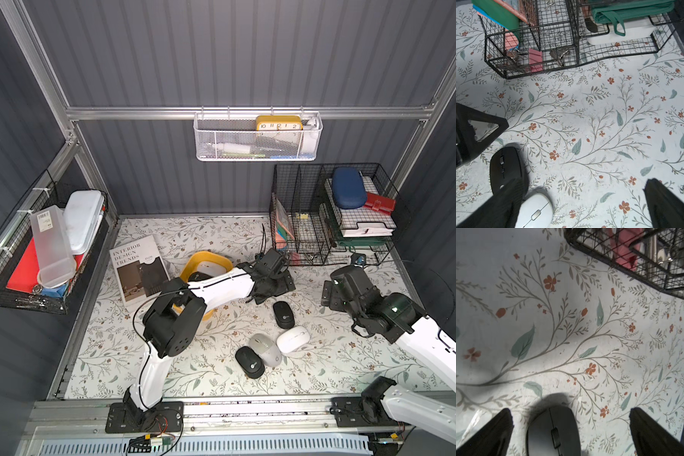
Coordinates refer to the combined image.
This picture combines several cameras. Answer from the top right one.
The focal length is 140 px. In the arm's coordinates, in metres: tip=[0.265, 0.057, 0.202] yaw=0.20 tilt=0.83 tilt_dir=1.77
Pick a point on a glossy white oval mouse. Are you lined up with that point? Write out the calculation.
Glossy white oval mouse: pixel (535, 211)
Spot straight below the gripper: (586, 171)
Error right in the picture ≈ -0.088 m
Error up in the picture ≈ -0.061 m
Picture right, in the arm's axes = (cos(yaw), sin(yaw)) = (cos(0.20), sin(0.20)) = (0.980, 0.199)
Picture up, in the arm's axes = (-sin(yaw), cos(yaw)) = (-0.199, 0.980)
Move = error right · picture right + error up · picture up = -0.088 · (0.980, 0.199) + (-0.061) · (-0.199, 0.980) = (-0.074, -0.077) m
Goal = tip + move = (0.265, 0.057) + (-0.074, -0.077) = (0.191, -0.020) m
Distance to move = √((-0.074)² + (-0.077)²) = 0.107 m
Lined up (within 0.02 m)? 0.107 ≥ 0.02, so no
